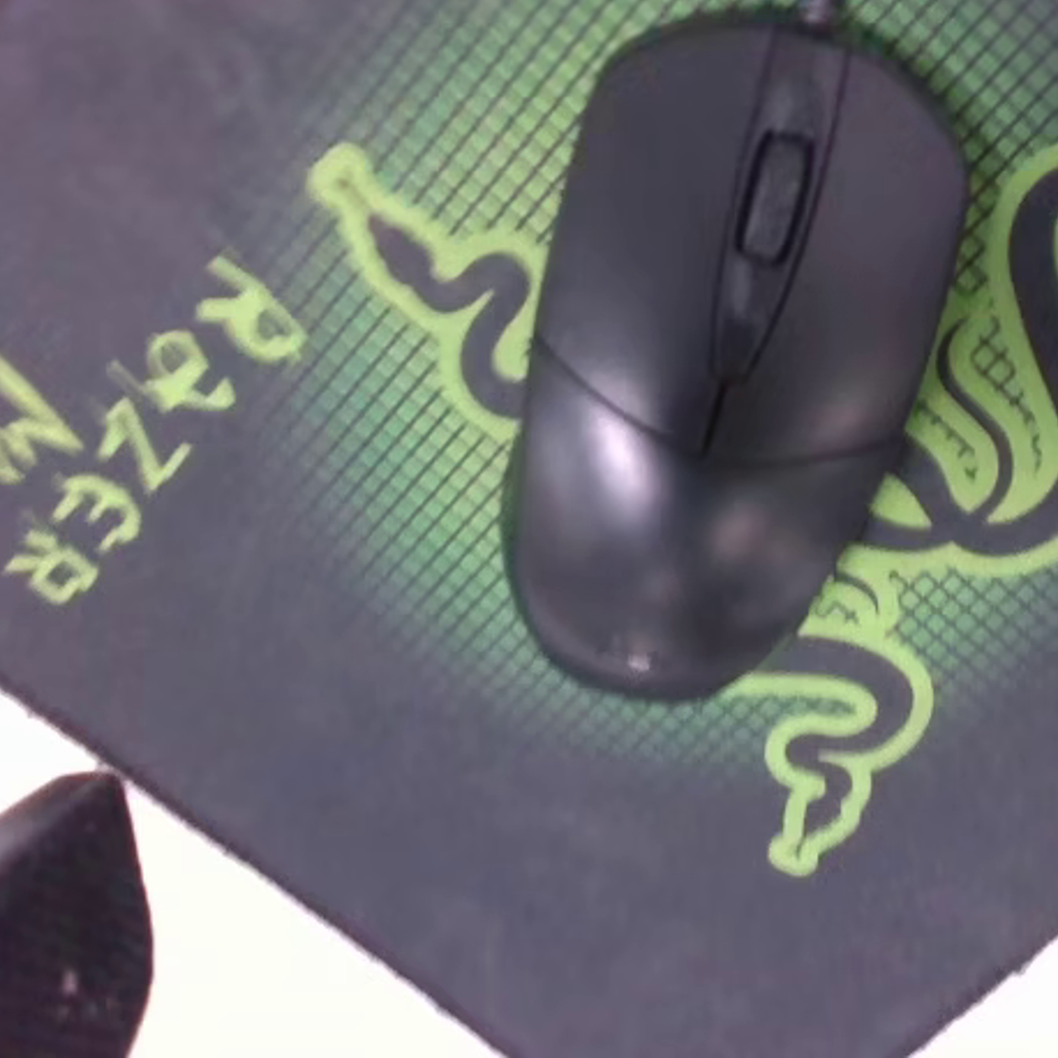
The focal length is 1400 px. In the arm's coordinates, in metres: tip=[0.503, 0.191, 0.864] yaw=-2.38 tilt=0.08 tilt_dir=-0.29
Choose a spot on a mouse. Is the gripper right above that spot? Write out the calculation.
Mouse: pixel (765, 197)
Going straight down, the gripper lands at: (718, 530)
Offset right in the image ≈ 0.006 m
Offset up in the image ≈ 0.045 m
Image right, in the arm's axes = (cos(yaw), sin(yaw)) = (cos(-2.38), sin(-2.38)) = (-0.724, -0.690)
Image up, in the arm's axes = (-sin(yaw), cos(yaw)) = (0.690, -0.724)
Move = offset right · image right + offset up · image up = 0.006 · (-0.724, -0.690) + 0.045 · (0.690, -0.724) = (0.027, -0.037) m
New position = tip + move = (0.503, 0.191) + (0.027, -0.037) = (0.530, 0.154) m
Length of the move = √(0.027² + (-0.037)²) = 0.046 m
Lined up (within 0.02 m)? 0.046 ≥ 0.02, so no
